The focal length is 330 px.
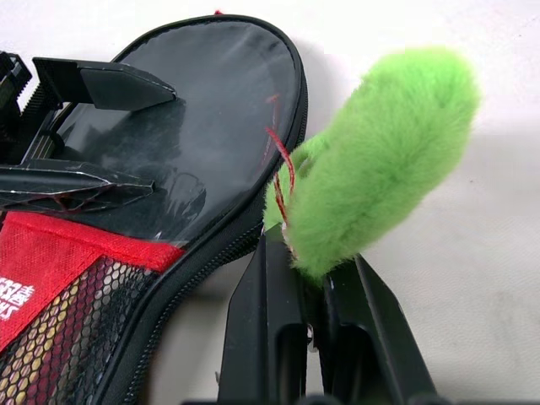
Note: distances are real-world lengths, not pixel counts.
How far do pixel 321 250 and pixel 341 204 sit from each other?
0.010 m

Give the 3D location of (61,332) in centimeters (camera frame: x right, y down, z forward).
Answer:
(-7.6, 4.8, 12.2)

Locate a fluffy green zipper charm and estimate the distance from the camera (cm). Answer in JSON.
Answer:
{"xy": [380, 151], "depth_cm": 5.8}

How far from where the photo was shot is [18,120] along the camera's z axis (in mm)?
159

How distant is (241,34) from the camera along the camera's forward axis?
18.8cm

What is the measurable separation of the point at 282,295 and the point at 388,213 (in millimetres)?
25

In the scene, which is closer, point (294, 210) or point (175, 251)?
point (294, 210)

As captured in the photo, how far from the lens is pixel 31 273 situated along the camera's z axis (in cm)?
14.0

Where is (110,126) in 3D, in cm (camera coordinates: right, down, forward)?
(-8.7, -4.3, 18.6)

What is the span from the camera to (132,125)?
18.2 cm

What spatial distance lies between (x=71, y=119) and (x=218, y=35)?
4.03 inches

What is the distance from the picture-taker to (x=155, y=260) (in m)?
0.121

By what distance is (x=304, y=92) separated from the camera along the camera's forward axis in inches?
6.06

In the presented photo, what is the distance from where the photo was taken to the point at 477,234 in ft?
0.399

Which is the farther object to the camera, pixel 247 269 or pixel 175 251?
pixel 175 251

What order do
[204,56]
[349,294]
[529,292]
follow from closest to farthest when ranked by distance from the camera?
[349,294], [529,292], [204,56]

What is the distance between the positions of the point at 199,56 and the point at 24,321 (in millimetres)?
157

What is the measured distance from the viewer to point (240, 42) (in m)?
0.186
